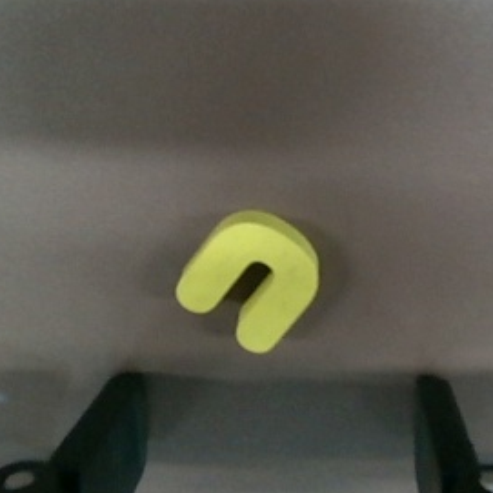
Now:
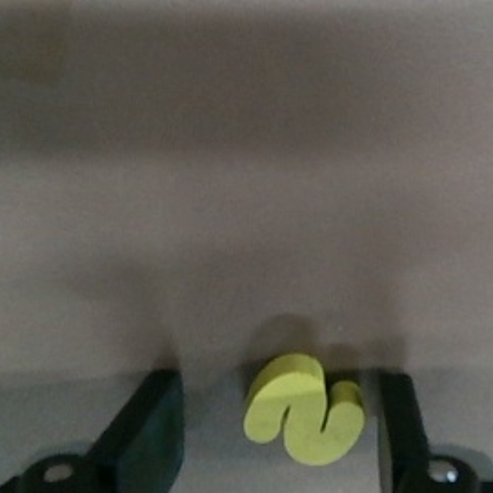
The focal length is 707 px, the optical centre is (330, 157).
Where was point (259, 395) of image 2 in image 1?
out of view
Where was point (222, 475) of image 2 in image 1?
out of view
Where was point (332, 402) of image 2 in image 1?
out of view
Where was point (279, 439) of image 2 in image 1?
out of view
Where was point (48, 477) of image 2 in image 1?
on the gripper
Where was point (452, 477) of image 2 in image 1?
on the gripper
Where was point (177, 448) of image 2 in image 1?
on the gripper
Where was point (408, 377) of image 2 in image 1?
on the gripper
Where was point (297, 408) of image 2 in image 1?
out of view
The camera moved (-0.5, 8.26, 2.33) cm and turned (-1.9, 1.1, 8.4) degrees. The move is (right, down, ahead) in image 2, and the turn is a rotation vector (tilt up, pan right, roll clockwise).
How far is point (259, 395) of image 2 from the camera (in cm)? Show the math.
Match in image 1: out of view, so can't triangulate
Estimated depth ≈ 14.6 cm
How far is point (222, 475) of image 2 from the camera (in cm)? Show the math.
Match in image 1: out of view, so can't triangulate
Estimated depth ≈ 16.1 cm
